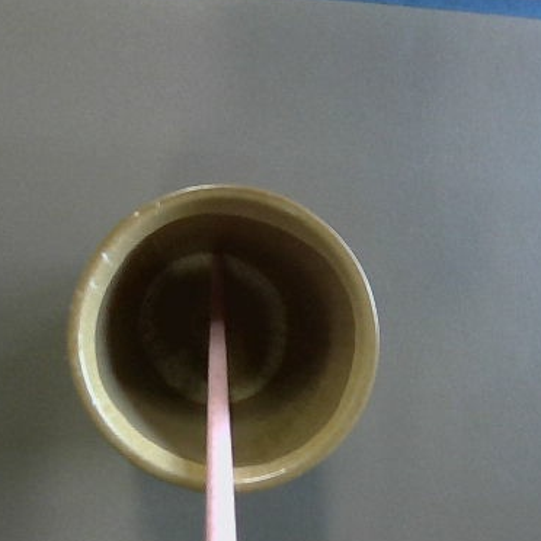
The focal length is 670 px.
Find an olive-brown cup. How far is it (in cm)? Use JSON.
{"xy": [98, 380], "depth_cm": 18.2}
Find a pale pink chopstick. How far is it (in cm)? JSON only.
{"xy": [218, 467], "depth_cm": 17.4}
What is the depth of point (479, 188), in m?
0.315
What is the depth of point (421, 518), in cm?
31.2
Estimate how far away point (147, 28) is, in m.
0.307
